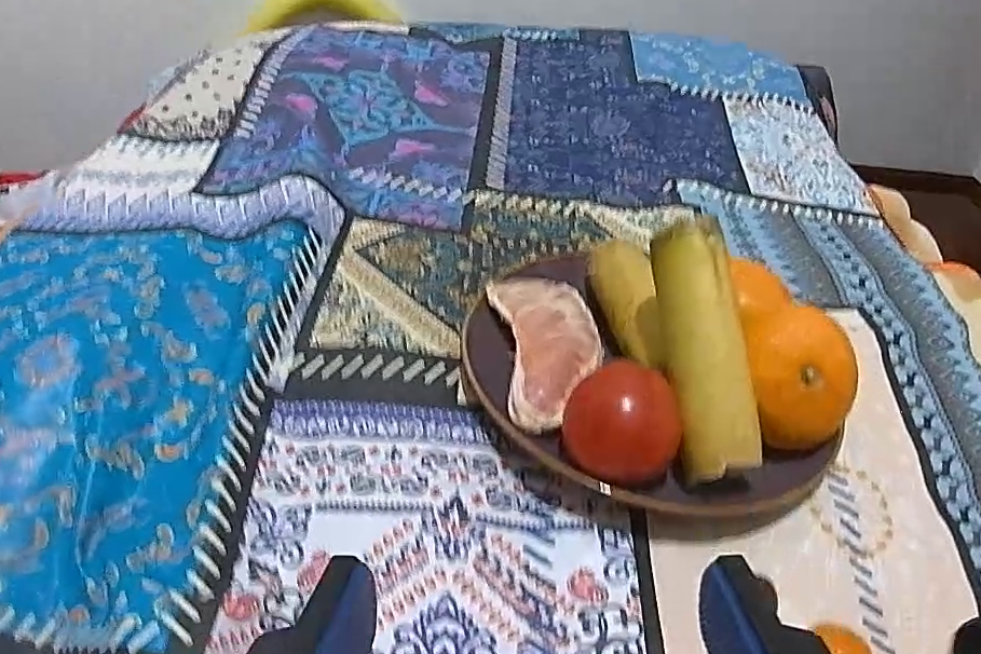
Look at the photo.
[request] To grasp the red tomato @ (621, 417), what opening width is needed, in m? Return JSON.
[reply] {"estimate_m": 0.046}
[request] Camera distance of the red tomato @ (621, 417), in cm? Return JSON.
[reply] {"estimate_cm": 24.7}
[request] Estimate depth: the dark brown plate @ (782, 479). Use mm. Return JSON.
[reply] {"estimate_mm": 279}
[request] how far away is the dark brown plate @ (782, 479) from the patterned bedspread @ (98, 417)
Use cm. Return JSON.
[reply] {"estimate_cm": 30.4}
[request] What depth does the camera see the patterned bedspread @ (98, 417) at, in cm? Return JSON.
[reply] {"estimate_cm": 24.6}
